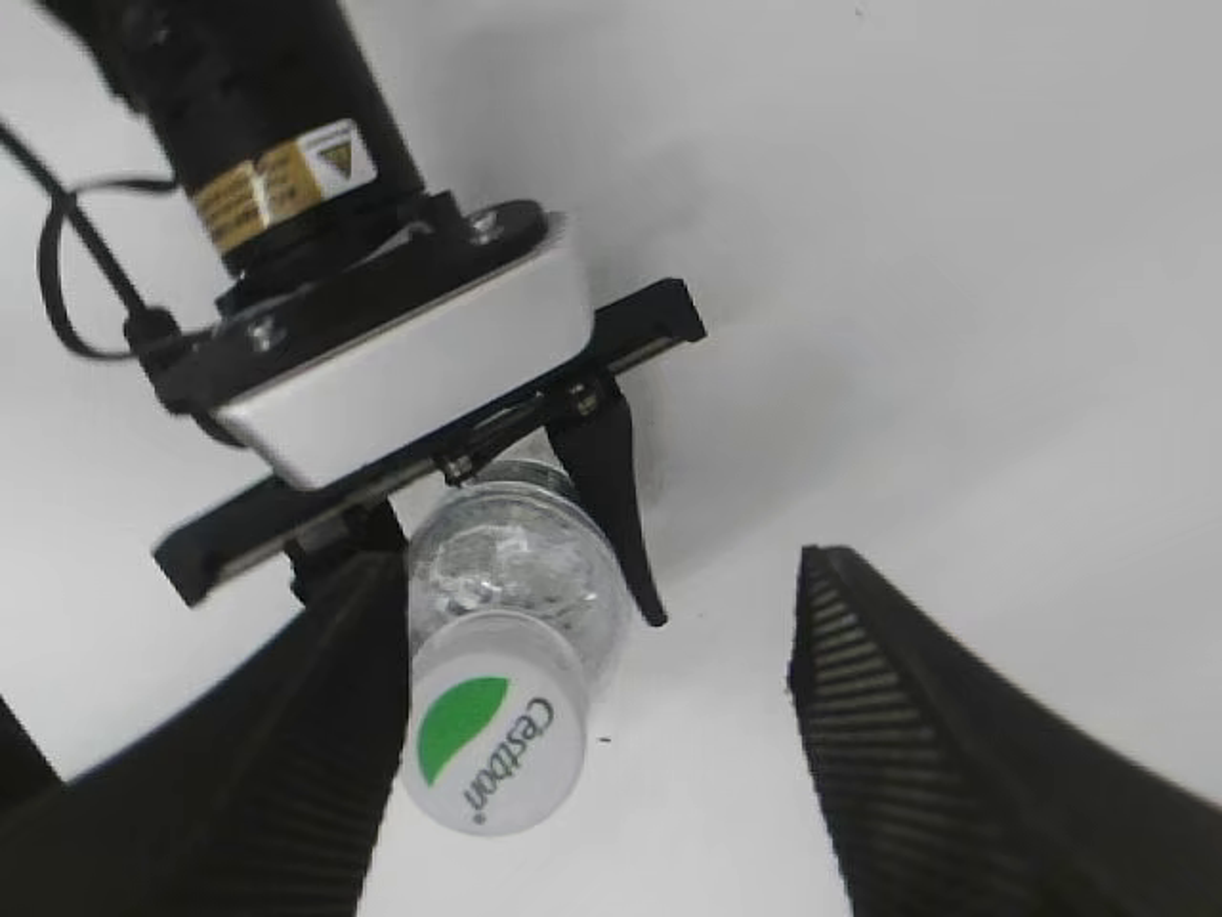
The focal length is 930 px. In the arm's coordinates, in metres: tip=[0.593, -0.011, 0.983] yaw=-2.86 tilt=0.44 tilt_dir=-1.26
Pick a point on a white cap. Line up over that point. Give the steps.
White cap: at (493, 755)
Going straight down, the gripper lands at: (604, 531)
Gap right in the picture ≈ -0.017 m
Gap up in the picture ≈ -0.027 m
Picture right, in the arm's axes = (cos(yaw), sin(yaw)) = (cos(-2.86), sin(-2.86)) = (-0.961, -0.278)
Picture up, in the arm's axes = (-sin(yaw), cos(yaw)) = (0.278, -0.961)
Move = gap right × picture right + gap up × picture up = -0.017 × (-0.961, -0.278) + (-0.027) × (0.278, -0.961) = (0.009, 0.031) m
New position = tip + move = (0.593, -0.011) + (0.009, 0.031) = (0.602, 0.020) m
Length of the move = √(0.009² + 0.031²) = 0.032 m
Lined up before the move (within 0.02 m)? 0.032 ≥ 0.02, so no
